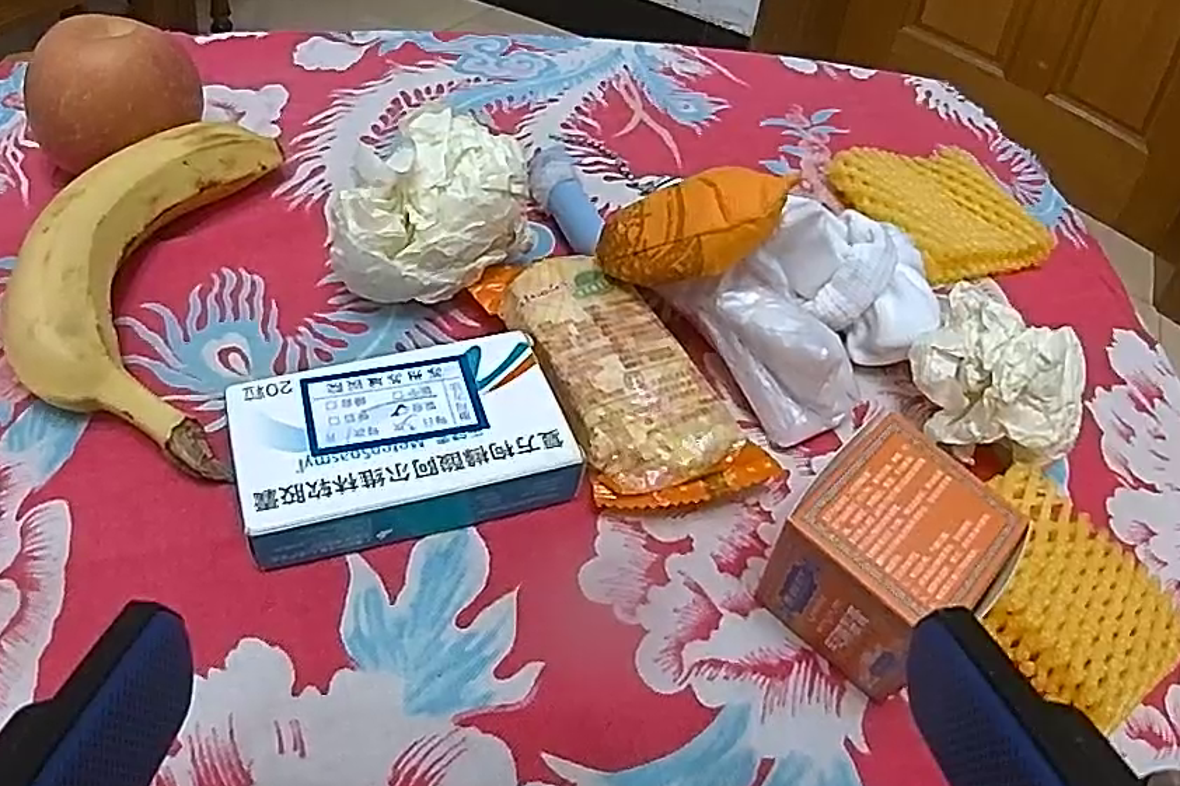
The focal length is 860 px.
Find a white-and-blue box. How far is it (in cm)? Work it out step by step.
Location: (423, 439)
Edge pixels: (235, 480), (559, 409)
Size in pixels = √((559 - 235)² + (480 - 409)²) = 332 px
True size ≈ 8.7 cm
Distance = focal length × true size / size in pixels = 860 × 8.7 / 332 = 22.5 cm
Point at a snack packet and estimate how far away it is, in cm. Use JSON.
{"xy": [666, 444], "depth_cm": 23.2}
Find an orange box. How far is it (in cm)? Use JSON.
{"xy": [892, 534], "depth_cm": 18.3}
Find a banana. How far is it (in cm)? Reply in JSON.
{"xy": [58, 338], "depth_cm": 22.3}
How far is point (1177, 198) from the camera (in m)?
1.305
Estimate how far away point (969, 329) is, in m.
0.247
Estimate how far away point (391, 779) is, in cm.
17.7
